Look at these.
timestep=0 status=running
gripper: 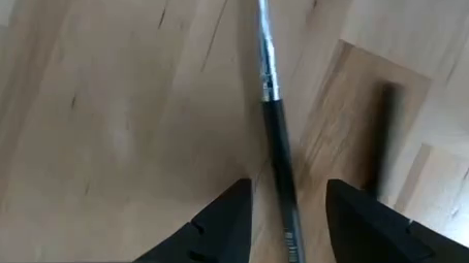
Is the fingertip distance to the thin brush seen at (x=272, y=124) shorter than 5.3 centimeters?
yes
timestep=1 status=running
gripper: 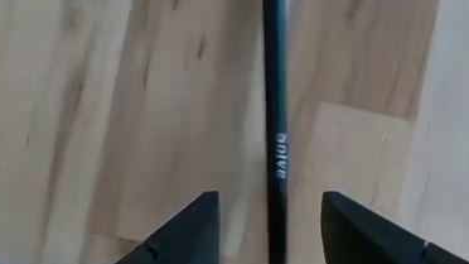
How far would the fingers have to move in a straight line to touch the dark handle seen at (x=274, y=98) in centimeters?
3.0
